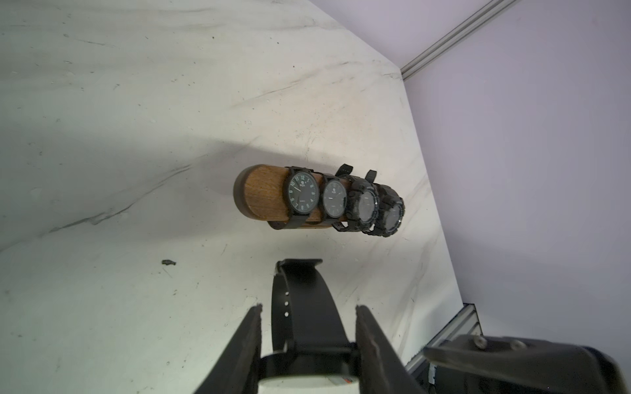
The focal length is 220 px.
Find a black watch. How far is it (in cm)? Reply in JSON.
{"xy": [301, 190], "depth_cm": 22.0}
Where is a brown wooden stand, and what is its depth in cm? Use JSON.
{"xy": [257, 192], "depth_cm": 19.7}
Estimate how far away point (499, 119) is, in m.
0.595
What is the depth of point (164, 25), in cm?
26.8
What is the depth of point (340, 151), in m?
0.426
